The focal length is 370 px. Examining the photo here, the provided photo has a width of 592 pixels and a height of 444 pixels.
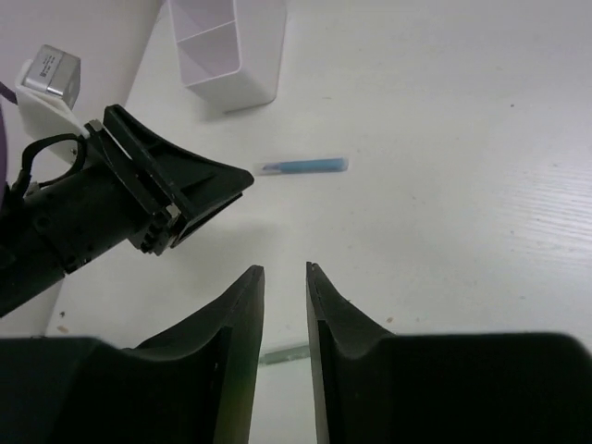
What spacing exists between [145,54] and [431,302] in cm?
61.8

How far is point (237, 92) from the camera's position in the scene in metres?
0.441

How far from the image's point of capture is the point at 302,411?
34.8 cm

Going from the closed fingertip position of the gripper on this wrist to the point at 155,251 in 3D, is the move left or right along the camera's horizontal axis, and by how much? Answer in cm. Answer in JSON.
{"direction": "left", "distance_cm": 10.5}

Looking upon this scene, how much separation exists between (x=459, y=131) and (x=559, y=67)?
0.092 metres

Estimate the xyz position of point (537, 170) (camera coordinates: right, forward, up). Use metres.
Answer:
(0.198, 0.298, 0.045)

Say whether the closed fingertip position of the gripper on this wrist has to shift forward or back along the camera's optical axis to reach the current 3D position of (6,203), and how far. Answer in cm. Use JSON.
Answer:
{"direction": "forward", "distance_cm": 5.9}

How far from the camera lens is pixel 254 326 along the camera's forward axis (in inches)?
4.93

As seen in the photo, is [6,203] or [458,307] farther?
[458,307]

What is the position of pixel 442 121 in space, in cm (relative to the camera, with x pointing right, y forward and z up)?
(13.8, 34.7, 9.8)

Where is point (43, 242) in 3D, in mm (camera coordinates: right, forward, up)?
(-151, 215, -11)

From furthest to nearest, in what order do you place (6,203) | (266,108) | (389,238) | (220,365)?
(266,108) → (389,238) → (6,203) → (220,365)

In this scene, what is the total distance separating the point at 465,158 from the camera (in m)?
0.329

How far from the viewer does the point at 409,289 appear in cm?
32.6

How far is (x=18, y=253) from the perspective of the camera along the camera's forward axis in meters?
0.206

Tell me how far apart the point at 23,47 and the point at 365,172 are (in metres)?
0.521

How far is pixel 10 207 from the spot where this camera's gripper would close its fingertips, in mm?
176

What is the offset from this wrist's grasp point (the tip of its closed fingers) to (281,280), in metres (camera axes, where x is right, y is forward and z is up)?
(-0.012, 0.244, -0.041)

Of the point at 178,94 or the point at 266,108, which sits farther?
the point at 178,94

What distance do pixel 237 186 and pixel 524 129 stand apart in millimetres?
250

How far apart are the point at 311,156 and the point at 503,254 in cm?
21.7

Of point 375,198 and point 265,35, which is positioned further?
point 265,35

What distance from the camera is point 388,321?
329 mm

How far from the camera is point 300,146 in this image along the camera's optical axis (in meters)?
0.423

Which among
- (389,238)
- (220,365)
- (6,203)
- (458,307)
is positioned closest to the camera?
(220,365)

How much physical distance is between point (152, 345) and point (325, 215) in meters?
0.324

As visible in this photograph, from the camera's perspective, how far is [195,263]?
0.461 m
